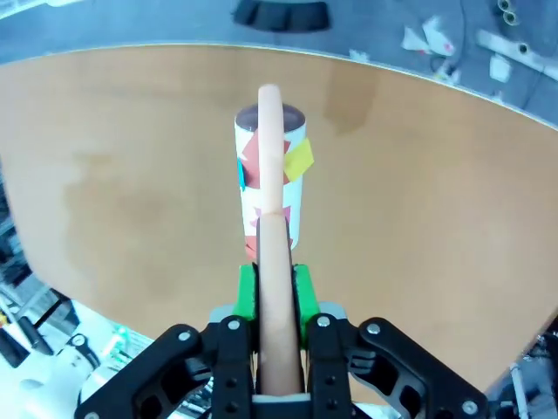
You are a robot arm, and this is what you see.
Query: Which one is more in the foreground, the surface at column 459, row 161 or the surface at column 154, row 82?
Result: the surface at column 459, row 161
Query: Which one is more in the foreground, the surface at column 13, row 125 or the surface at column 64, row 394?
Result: the surface at column 13, row 125
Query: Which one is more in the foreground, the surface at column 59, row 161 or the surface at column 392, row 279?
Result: the surface at column 392, row 279
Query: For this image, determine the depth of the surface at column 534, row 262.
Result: 13.0 inches.
